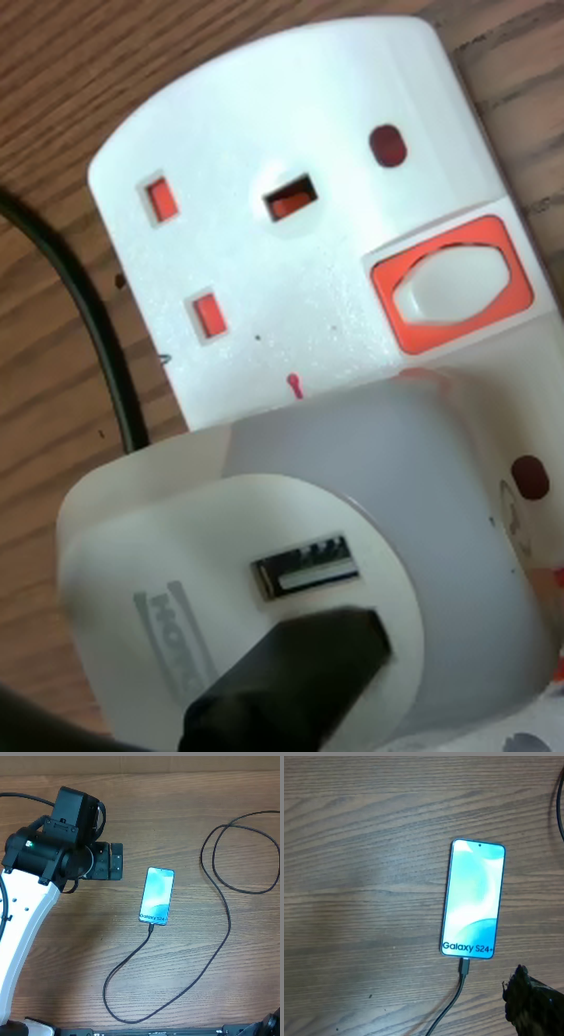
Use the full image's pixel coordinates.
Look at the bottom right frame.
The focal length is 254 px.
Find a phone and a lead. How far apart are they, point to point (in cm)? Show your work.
Phone: at (474, 899), depth ≈ 34.1 cm
Lead: at (461, 978), depth ≈ 34.3 cm
Gap in the image plane ≈ 10.9 cm
Depth gap = 34.3 - 34.1 = 0.2 cm
Distance = √(gap in the image plane² + depth gap²) = √(10.9² + 0.2²) = 10.9 cm
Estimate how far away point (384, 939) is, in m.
0.337
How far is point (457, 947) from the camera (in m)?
0.338
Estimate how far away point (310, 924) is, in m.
0.328
